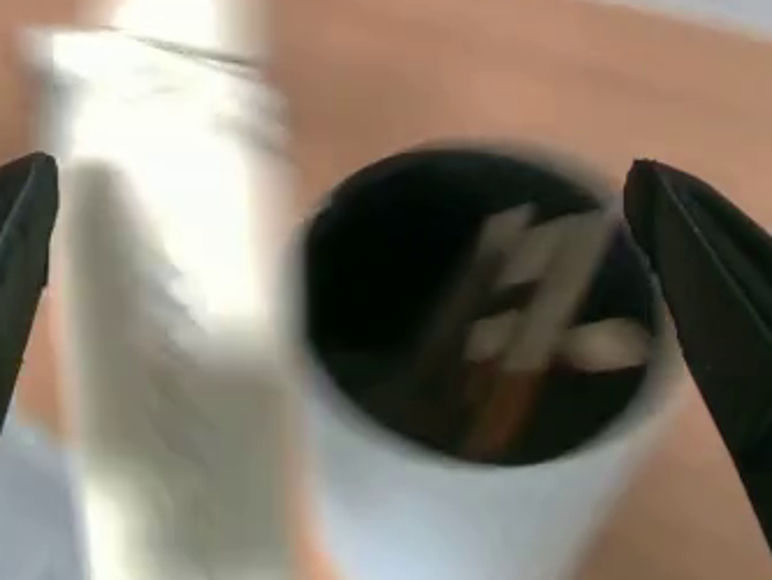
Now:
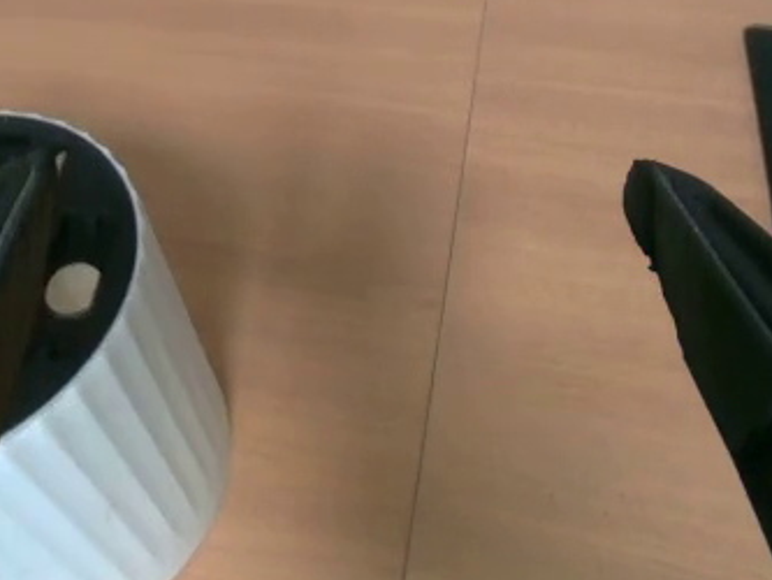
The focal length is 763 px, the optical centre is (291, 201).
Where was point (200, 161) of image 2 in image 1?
hidden
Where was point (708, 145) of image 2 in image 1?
out of view
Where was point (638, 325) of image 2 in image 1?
out of view
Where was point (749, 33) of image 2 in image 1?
out of view
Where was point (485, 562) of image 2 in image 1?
out of view
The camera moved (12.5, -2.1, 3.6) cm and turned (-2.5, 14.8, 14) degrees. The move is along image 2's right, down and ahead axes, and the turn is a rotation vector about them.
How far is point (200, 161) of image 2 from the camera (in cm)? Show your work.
Match in image 1: hidden, so can't triangulate
Estimated depth ≈ 55.3 cm
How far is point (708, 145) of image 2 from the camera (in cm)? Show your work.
Match in image 1: out of view, so can't triangulate
Estimated depth ≈ 51.7 cm
